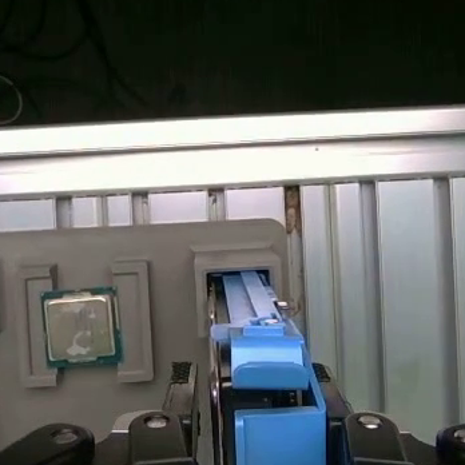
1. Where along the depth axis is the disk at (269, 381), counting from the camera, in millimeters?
122 millimeters
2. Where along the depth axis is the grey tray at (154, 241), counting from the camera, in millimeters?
270 millimeters
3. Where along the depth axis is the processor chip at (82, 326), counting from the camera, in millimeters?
256 millimeters
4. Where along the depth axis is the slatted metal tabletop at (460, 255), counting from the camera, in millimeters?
281 millimeters
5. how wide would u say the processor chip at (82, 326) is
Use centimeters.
3.6 centimeters
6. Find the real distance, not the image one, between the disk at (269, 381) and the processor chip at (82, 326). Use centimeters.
15.7 centimeters
